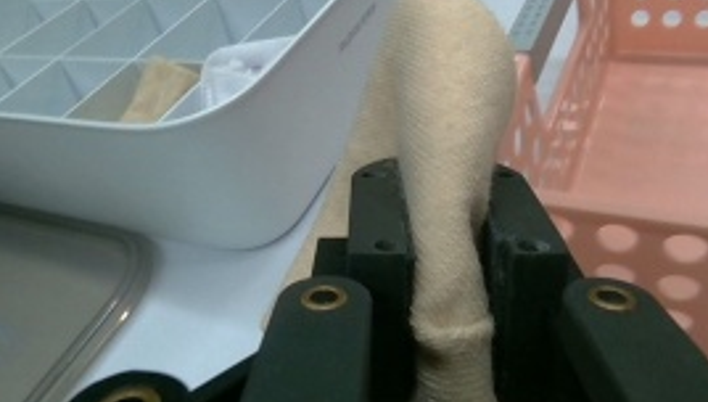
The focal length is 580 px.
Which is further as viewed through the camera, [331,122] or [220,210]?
[331,122]

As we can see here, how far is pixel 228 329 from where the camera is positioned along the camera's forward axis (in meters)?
0.238

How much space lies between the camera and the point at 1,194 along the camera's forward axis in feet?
1.062

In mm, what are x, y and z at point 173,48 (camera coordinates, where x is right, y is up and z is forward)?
(-106, 90, 341)

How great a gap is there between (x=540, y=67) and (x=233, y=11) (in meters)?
0.236

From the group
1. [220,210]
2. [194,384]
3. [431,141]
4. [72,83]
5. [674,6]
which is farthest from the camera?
[72,83]

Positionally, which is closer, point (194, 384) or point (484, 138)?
point (484, 138)

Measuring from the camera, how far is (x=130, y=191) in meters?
0.256

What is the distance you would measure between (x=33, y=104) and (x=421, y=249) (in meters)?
0.334

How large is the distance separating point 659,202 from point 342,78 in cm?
15.1

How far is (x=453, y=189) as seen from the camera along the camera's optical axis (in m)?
0.071

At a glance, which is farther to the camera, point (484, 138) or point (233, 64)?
point (233, 64)

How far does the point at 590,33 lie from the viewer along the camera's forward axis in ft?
0.820

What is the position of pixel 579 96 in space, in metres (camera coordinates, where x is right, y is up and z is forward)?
(0.099, 0.046, 0.244)

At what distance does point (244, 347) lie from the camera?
22.9 centimetres

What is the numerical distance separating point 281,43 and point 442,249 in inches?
8.10

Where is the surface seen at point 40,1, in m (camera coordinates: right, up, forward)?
(-0.239, 0.153, 0.445)

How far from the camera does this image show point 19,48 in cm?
38.6

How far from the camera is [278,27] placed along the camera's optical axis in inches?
12.84

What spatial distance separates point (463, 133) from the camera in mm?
73

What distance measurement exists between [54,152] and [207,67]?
76 mm

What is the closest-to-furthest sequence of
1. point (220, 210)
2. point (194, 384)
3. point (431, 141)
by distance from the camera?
1. point (431, 141)
2. point (194, 384)
3. point (220, 210)

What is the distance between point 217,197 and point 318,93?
0.065 m
